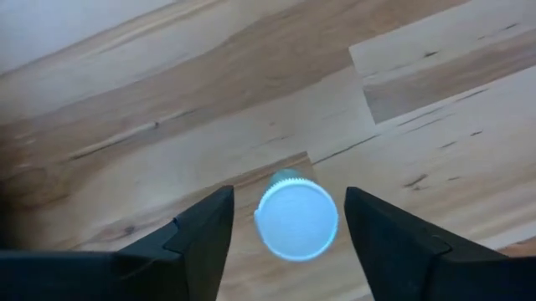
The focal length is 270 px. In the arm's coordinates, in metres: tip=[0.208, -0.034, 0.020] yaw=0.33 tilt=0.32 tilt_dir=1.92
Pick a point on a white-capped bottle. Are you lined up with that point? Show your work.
White-capped bottle: pixel (295, 218)
Going straight down, the gripper lands at: (295, 200)
Error right in the image ≈ -0.001 m
Error up in the image ≈ -0.001 m
Image right, in the arm's axes = (cos(yaw), sin(yaw)) = (cos(0.33), sin(0.33)) = (0.946, 0.324)
Image up, in the arm's axes = (-sin(yaw), cos(yaw)) = (-0.324, 0.946)
Move = error right * image right + error up * image up = -0.001 * (0.946, 0.324) + (-0.001) * (-0.324, 0.946) = (-0.001, -0.001) m
New position = tip + move = (0.208, -0.034) + (-0.001, -0.001) = (0.207, -0.035) m
Distance to move = sqrt((-0.001)^2 + (-0.001)^2) = 0.001 m
Lined up (within 0.02 m)? 0.001 < 0.02, so yes
